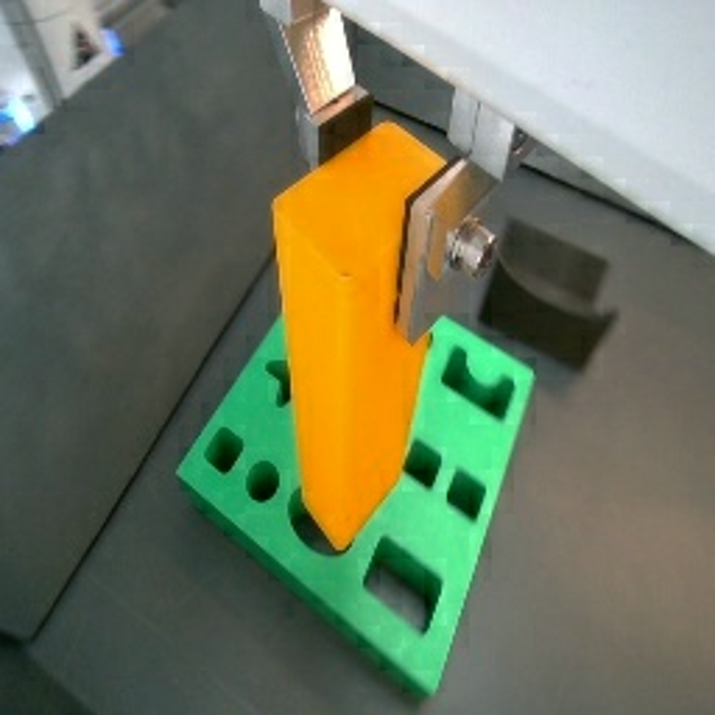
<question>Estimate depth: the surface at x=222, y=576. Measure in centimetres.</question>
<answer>36.4 centimetres.</answer>
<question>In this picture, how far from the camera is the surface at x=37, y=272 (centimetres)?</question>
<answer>The surface at x=37, y=272 sits about 34.6 centimetres away.</answer>
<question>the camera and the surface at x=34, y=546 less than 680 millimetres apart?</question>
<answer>yes</answer>
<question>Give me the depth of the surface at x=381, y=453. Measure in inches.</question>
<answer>Close to 7.9 inches.</answer>
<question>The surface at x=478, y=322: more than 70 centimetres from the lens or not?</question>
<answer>no</answer>
